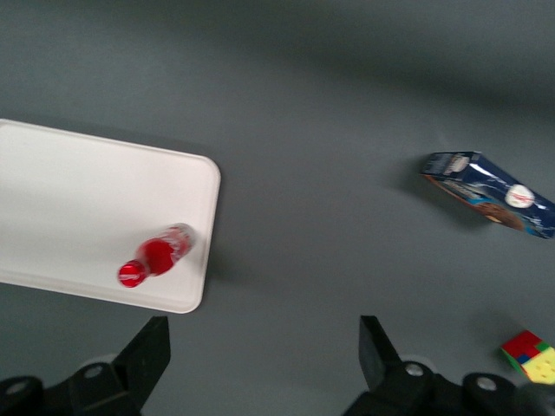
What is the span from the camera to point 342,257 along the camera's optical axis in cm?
56.3

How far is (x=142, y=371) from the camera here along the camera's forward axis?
0.12m

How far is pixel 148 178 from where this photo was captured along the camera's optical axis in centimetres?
54.0

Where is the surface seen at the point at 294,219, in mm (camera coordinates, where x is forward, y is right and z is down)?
(554, 21, 19)

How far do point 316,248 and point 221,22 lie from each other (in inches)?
15.21

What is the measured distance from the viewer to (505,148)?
0.54 meters

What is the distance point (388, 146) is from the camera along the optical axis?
53.8 cm

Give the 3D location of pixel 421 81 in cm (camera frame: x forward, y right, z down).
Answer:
(52.3, 22.0, -20.1)

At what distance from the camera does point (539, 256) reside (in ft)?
1.86

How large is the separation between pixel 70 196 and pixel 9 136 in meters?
0.13

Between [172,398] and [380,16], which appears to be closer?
[380,16]

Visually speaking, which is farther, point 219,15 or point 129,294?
point 129,294

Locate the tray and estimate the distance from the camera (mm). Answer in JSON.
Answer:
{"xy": [78, 198], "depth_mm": 543}

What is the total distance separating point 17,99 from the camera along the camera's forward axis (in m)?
0.52

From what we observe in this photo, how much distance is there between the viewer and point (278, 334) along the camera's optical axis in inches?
22.91

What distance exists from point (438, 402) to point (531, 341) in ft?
2.07

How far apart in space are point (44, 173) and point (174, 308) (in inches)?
12.01

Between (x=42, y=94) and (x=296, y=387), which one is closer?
(x=42, y=94)
